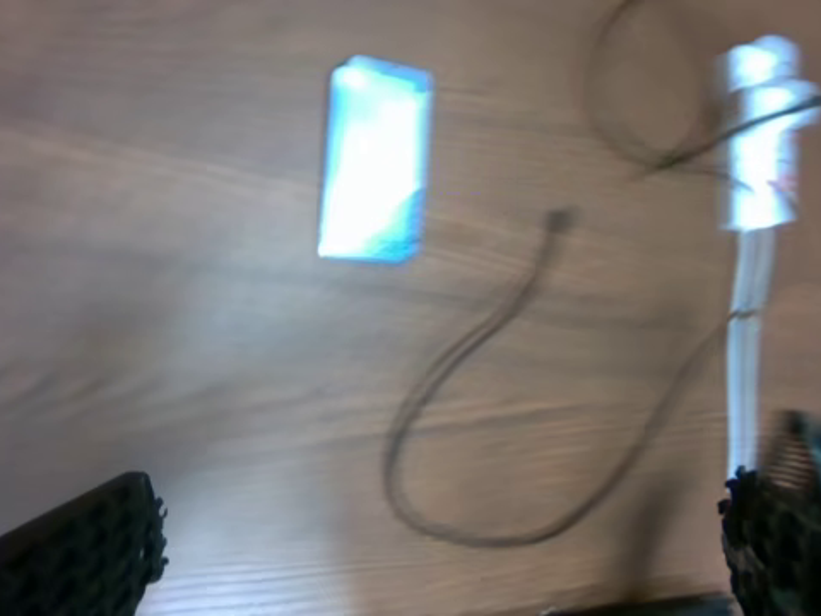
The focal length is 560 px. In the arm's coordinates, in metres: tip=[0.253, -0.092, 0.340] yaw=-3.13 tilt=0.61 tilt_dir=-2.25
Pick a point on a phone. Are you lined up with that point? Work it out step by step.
Phone: at (382, 91)
Spot straight below the gripper: (235, 353)
Offset right in the picture ≈ 0.113 m
Offset up in the picture ≈ 0.215 m
Picture right, in the arm's axes = (cos(yaw), sin(yaw)) = (cos(-3.13), sin(-3.13)) = (-1.000, -0.012)
Picture up, in the arm's axes = (-sin(yaw), cos(yaw)) = (0.012, -1.000)
Move = offset right * picture right + offset up * picture up = 0.113 * (-1.000, -0.012) + 0.215 * (0.012, -1.000) = (-0.110, -0.216) m
Goal = tip + move = (0.253, -0.092) + (-0.110, -0.216) = (0.143, -0.308) m
Length of the move = sqrt((-0.110)^2 + (-0.216)^2) = 0.242 m
Lined up (within 0.02 m)? 0.242 >= 0.02, so no
